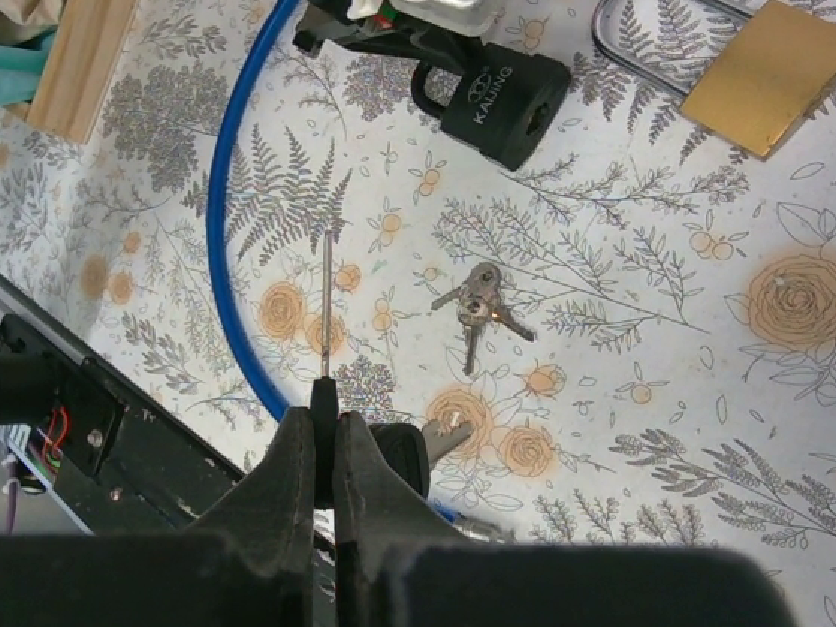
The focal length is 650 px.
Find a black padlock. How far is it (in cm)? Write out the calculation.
Location: (495, 117)
Edge pixels: (460, 139), (508, 49)
Size in pixels = √((508 - 460)² + (139 - 49)²) = 102 px
Actual size ≈ 5.1 cm
Depth = focal length · actual size / size in pixels = 650 · 5.1 / 102 = 32.5 cm
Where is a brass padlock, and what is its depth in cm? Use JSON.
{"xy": [790, 54], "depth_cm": 27.4}
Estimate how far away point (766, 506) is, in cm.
28.2
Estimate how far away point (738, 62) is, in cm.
28.5
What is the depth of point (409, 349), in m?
0.387
